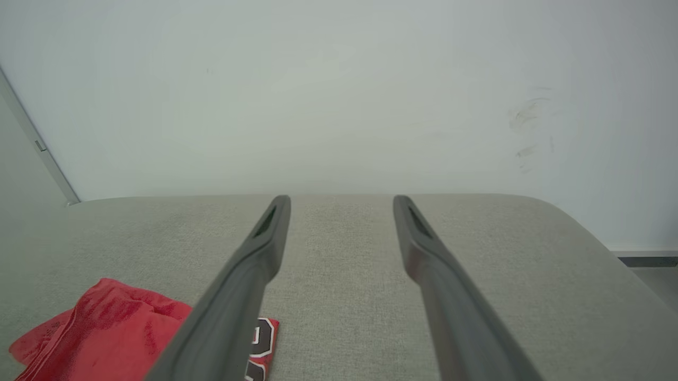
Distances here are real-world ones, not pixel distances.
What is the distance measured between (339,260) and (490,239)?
217 millimetres

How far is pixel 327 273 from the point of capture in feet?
1.07

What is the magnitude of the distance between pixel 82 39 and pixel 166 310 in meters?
0.79

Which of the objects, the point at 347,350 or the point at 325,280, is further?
the point at 325,280

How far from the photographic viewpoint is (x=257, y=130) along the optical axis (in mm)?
679

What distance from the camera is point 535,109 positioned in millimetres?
565

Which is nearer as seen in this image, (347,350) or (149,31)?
(347,350)

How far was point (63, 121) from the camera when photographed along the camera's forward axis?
2.479 ft

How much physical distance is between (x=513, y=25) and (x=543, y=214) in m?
0.38

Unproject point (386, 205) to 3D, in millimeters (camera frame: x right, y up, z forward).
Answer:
(88, -34, 474)

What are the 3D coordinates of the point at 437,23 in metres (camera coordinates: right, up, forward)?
(0.202, 0.333, 0.519)

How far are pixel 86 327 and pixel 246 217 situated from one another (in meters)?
0.26

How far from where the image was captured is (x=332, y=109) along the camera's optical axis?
24.70 inches

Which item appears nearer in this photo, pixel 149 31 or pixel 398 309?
pixel 398 309

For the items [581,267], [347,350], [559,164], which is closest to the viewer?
[347,350]

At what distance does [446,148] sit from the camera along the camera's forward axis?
0.64 meters

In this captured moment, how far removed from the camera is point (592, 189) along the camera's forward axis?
2.057ft

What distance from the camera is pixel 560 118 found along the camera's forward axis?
0.57 meters

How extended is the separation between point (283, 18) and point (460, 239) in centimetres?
56.1

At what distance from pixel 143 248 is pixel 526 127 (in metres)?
0.80

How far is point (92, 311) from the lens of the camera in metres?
0.25

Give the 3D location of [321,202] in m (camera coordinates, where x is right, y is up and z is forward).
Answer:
(-0.032, -0.030, 0.497)

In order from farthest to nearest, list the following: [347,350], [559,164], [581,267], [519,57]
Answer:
[559,164], [519,57], [581,267], [347,350]
